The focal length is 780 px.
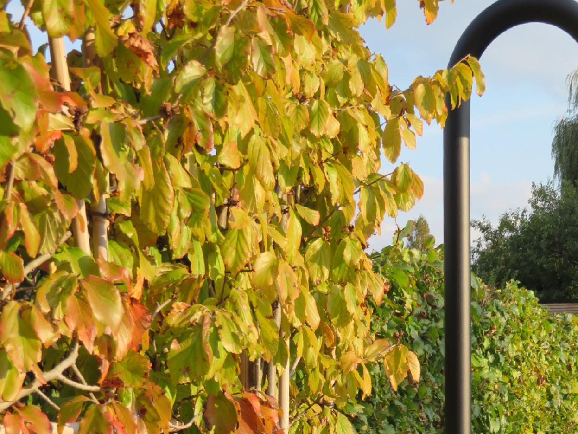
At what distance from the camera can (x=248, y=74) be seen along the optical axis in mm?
2095

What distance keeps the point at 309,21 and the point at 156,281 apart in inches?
33.2

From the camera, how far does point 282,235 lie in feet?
8.20

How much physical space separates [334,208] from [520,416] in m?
2.82

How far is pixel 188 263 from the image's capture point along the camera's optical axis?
8.60ft

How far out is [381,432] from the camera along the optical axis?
4166 mm

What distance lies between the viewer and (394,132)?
111 inches

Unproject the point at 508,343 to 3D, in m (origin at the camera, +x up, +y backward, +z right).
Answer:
(-0.79, -4.83, 1.37)

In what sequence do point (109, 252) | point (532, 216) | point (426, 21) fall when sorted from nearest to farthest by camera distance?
1. point (109, 252)
2. point (426, 21)
3. point (532, 216)

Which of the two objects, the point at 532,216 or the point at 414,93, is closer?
the point at 414,93

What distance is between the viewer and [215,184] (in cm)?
228

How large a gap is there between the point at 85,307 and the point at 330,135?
1.13 m

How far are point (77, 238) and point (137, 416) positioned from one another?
0.47m

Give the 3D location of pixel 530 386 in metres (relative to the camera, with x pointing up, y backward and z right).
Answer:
(-1.16, -5.24, 1.65)

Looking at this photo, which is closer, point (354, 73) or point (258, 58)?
point (258, 58)

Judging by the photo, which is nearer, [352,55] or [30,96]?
[30,96]

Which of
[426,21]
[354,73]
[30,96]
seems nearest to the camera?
[30,96]

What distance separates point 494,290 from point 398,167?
2451 millimetres

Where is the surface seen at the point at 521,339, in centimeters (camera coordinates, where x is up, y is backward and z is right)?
(-82, -514, 155)

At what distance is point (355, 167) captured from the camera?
9.14 ft

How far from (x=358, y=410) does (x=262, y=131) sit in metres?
2.18

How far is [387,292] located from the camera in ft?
14.2

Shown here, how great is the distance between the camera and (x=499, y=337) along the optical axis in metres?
4.84
